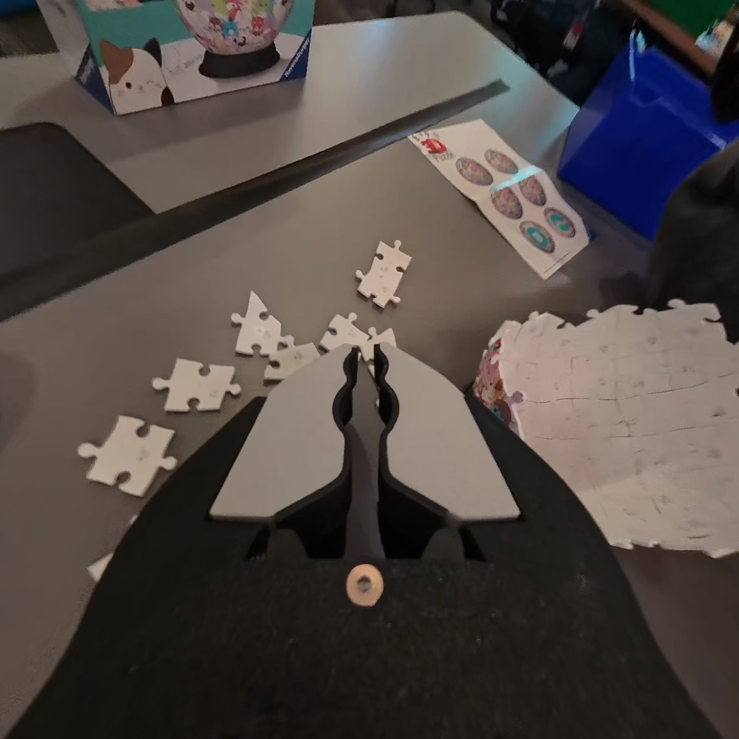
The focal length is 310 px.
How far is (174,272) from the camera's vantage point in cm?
18.5

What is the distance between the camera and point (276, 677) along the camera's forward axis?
40mm

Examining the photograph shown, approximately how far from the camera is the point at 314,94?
0.31 m

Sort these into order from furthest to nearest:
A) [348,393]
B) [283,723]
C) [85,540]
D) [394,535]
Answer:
[394,535] > [85,540] > [348,393] > [283,723]

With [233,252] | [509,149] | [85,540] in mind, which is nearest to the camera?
[85,540]

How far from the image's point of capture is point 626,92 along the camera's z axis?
1.048 feet

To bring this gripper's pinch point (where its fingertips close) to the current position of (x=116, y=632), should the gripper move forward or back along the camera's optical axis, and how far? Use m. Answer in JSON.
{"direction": "back", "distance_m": 0.096}

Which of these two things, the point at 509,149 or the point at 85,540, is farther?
the point at 509,149

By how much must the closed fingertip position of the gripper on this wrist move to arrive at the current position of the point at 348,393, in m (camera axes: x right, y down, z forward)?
(-0.006, 0.018, -0.041)

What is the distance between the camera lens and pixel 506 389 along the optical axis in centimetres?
14.0

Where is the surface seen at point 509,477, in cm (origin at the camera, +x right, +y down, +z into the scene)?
(3.2, 2.5, 7.0)

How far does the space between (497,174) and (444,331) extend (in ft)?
0.81

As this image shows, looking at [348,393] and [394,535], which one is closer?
[348,393]

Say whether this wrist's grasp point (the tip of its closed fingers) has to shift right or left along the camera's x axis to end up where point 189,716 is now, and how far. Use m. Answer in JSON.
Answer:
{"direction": "left", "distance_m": 0.020}

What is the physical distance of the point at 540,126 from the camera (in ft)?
1.49

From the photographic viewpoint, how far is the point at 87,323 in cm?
16.0

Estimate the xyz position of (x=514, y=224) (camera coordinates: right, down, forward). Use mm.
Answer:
(151, -152, 325)

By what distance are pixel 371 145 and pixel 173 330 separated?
0.26 metres

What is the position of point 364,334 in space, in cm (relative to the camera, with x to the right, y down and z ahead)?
(-0.3, -2.4, 20.8)

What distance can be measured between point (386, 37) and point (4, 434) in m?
0.57

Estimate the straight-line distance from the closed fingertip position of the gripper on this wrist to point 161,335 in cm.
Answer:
11.5

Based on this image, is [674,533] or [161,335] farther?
[161,335]

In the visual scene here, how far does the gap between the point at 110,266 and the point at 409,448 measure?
0.20m

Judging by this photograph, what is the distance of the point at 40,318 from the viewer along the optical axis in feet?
0.50

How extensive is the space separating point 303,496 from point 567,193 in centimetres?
49.1

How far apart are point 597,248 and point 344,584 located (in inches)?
17.74

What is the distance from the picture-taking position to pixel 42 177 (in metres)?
0.18
